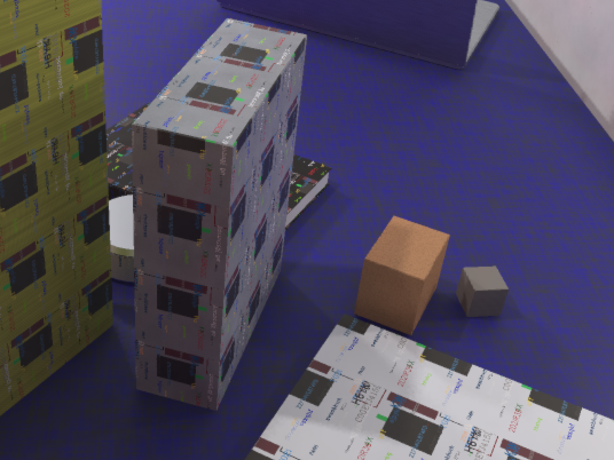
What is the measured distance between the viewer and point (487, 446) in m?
0.582

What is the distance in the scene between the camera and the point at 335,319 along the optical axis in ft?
2.246

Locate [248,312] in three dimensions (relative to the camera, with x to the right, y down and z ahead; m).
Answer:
(-0.043, 0.061, 0.625)

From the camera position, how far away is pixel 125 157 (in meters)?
0.807

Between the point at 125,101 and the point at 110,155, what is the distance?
0.144 m

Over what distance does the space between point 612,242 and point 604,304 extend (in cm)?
10.1

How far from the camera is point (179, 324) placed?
55.6 cm

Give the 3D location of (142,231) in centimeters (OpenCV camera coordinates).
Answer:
(-10.0, 0.1, 51.9)

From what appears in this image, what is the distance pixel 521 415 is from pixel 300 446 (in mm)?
164

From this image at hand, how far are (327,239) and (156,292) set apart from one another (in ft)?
0.833

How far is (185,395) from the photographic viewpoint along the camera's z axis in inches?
23.38

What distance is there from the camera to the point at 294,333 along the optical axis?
66.7 cm

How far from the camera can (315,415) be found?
1.930 feet

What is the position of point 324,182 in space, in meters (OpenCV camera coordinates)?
(0.017, -0.047, 0.834)

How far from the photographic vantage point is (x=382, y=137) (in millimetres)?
928

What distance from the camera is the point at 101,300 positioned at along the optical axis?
0.624 meters
